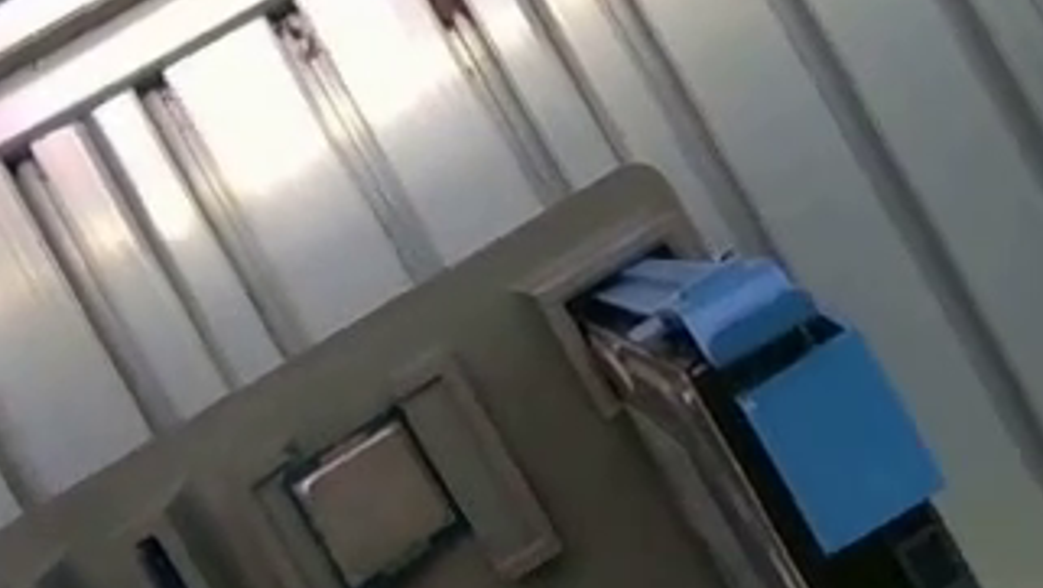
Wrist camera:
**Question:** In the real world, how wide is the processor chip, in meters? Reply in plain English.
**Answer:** The estimated width of the processor chip is 0.032 m.

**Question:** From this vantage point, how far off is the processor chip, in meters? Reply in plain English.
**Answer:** The distance between the lens and the processor chip is 0.323 m.

